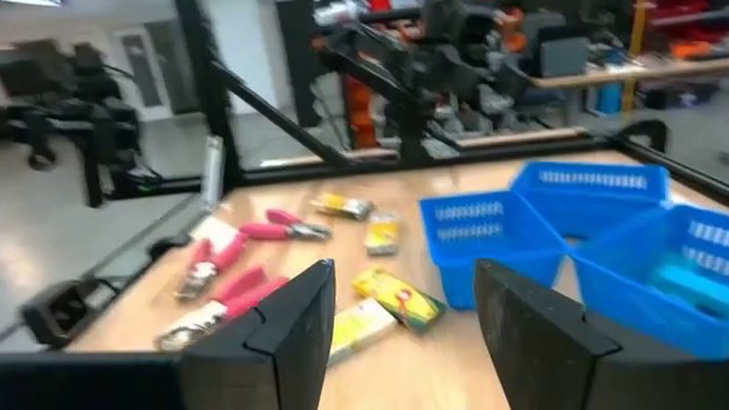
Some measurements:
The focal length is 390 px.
Using depth, how far is the spot at column 120, row 13 from the spot at column 654, row 24? No need to be exact.
5.2m.
distance camera the spot at column 654, row 24
No need to be exact.
3.4m.
Give me the range from the camera to the spot at column 120, row 13. No need to be exact.
4.1m.
Determine whether the spot at column 418, row 215 is positioned at a distance of less than 0.2m from the camera.
No.
the depth at the spot at column 401, row 274? No need to be exact.
0.4m.
what's the gap in depth from the spot at column 396, row 369 to the spot at column 350, row 132
No need to be exact.
3.1m.
What's the spatial distance between the spot at column 401, row 274 and the spot at column 552, row 21? No need to be exact.
2.7m.
